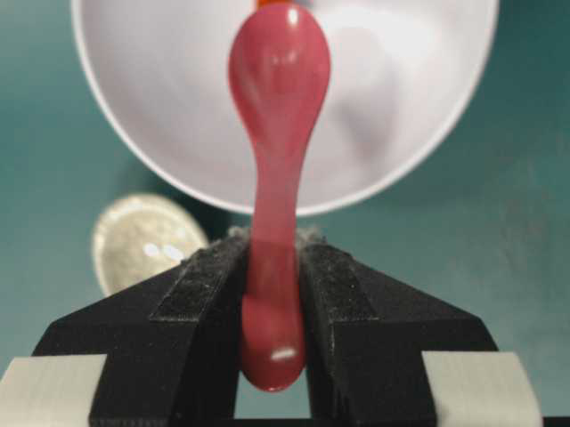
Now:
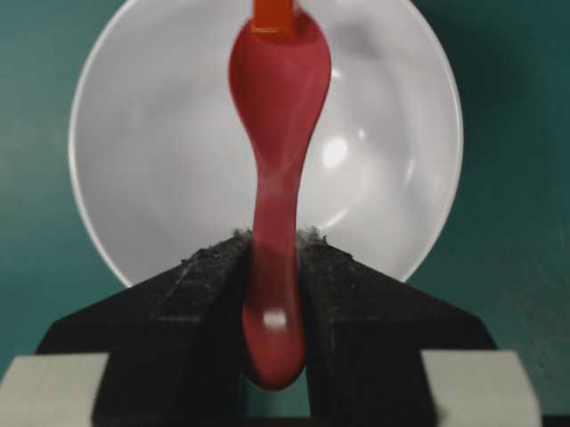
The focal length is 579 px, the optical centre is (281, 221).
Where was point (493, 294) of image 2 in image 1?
[478, 196]
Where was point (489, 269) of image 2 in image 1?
[480, 172]
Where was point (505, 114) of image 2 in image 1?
[535, 16]
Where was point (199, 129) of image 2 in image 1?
out of view
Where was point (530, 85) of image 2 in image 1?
out of view
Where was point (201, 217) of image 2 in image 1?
[206, 80]
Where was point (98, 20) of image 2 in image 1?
out of view
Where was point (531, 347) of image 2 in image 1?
[500, 249]
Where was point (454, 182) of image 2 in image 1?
[465, 99]
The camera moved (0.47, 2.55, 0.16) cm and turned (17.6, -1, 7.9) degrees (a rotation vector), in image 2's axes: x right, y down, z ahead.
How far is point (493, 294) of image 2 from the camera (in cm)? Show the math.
Match in image 1: (478, 196)
Lens distortion: small
Without the rotation = (478, 196) rotated by (-17.6, 1, -7.9) degrees = (502, 348)
Shift in y = 348 - 294 = 54 px
Pixels from centre = 348 - 221 = 127 px
Depth = (focal length * move down - pixels from centre * move ahead) / shift = (579 * 2.55 - 127 * 0.16) / 54 = (1476.45 - 20.32) / 54 = 1456.13 / 54 = 27.0 cm
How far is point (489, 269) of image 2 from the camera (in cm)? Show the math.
Match in image 1: (480, 172)
Lens distortion: small
Without the rotation = (480, 172) rotated by (-17.6, 1, -7.9) degrees = (498, 323)
Shift in y = 323 - 269 = 54 px
Pixels from centre = 323 - 221 = 102 px
Depth = (focal length * move down - pixels from centre * move ahead) / shift = (579 * 2.55 - 102 * 0.16) / 54 = (1476.45 - 16.32) / 54 = 1460.13 / 54 = 27.0 cm
